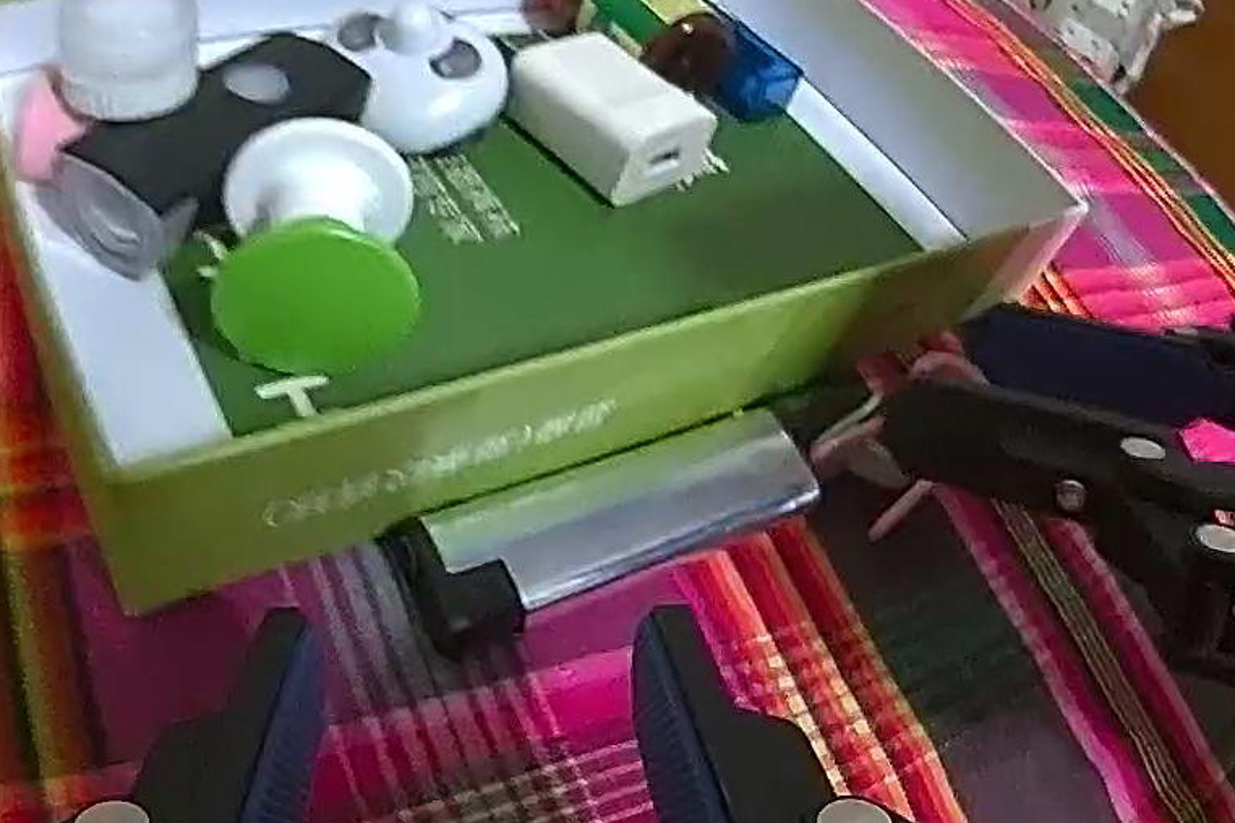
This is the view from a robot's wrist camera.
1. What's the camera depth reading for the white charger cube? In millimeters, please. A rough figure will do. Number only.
216
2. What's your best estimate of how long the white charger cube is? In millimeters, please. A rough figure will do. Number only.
49
